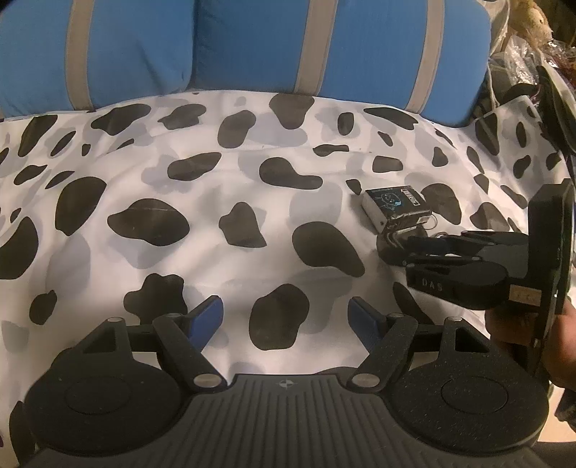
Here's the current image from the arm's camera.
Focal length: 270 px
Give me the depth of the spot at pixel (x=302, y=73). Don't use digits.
thirty-seven centimetres

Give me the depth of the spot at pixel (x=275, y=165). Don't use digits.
thirty-one centimetres

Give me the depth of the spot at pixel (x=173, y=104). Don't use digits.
thirty-four centimetres

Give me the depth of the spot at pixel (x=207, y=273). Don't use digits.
twenty-two centimetres

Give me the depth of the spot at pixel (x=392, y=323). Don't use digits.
ten centimetres

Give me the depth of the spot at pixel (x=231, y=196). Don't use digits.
twenty-seven centimetres

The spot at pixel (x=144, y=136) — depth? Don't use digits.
twenty-nine centimetres

